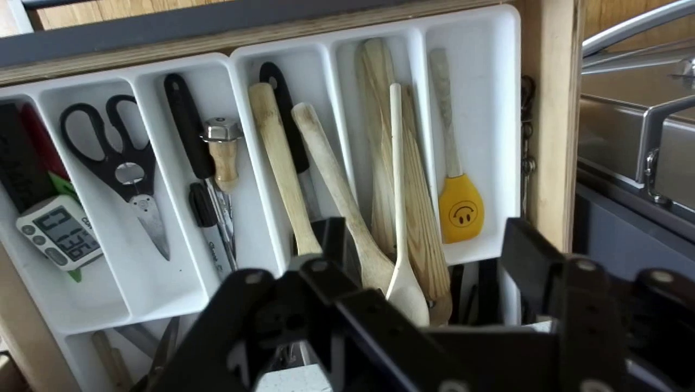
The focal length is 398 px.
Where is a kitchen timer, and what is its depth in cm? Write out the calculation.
Pixel: (60, 231)
Endpoints: (40, 202), (77, 270)
Span in the image = sqrt((77 - 40)**2 + (270 - 202)**2) = 77 px
Physical span ~ 8.7 cm
Depth = focal length * physical span / span in the image = 398 * 8.7 / 77 = 45.0 cm
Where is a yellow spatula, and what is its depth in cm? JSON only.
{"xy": [462, 212], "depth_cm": 49.0}
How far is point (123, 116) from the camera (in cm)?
41.6
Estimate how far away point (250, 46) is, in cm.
37.6
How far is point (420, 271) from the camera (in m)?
0.46
